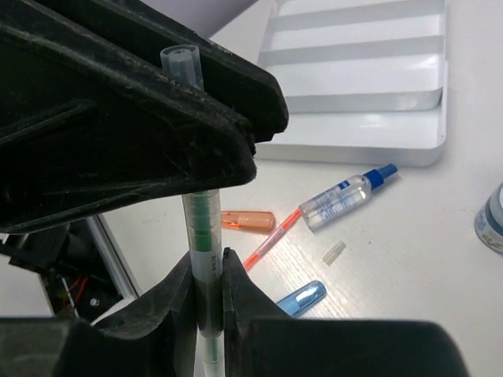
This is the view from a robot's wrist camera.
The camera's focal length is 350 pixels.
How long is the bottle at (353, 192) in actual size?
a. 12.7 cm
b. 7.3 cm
a

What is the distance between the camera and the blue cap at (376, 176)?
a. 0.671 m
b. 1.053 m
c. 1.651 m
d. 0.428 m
d

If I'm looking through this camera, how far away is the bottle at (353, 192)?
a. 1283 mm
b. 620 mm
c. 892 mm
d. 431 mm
d

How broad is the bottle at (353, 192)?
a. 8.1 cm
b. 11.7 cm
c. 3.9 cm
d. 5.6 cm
c

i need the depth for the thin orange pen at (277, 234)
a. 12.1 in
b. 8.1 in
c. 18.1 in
c

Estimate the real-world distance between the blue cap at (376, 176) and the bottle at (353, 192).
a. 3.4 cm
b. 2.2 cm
a

